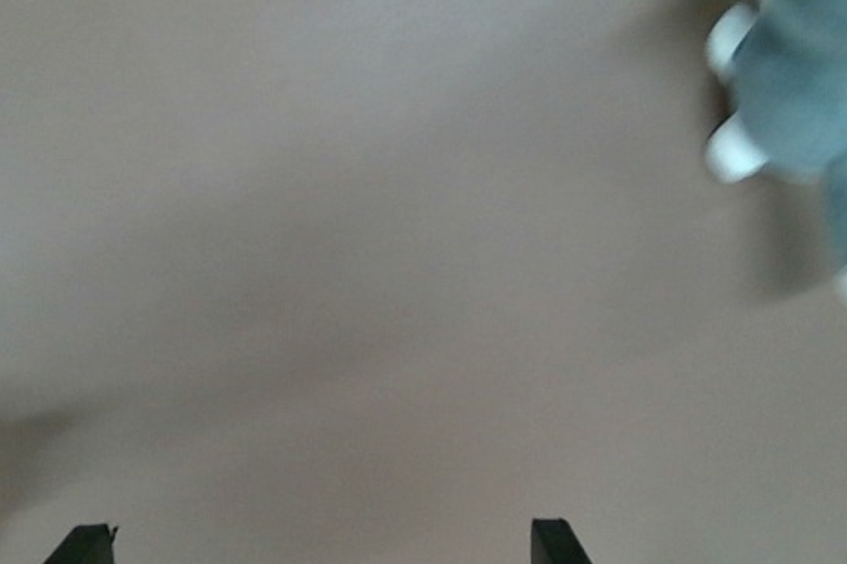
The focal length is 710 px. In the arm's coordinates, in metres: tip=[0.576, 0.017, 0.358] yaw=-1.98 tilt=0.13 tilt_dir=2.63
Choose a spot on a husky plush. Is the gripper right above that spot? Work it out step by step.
Husky plush: at (822, 70)
Spot straight below the gripper: (355, 237)
Error right in the image ≈ 0.268 m
Error up in the image ≈ 0.113 m
Image right, in the arm's axes = (cos(yaw), sin(yaw)) = (cos(-1.98), sin(-1.98)) = (-0.398, -0.917)
Image up, in the arm's axes = (-sin(yaw), cos(yaw)) = (0.917, -0.398)
Move = error right · image right + error up · image up = 0.268 · (-0.398, -0.917) + 0.113 · (0.917, -0.398) = (-0.003, -0.291) m
New position = tip + move = (0.576, 0.017) + (-0.003, -0.291) = (0.573, -0.274) m
Distance to move = √((-0.003)² + (-0.291)²) = 0.291 m
Lined up (within 0.02 m)? 0.291 ≥ 0.02, so no
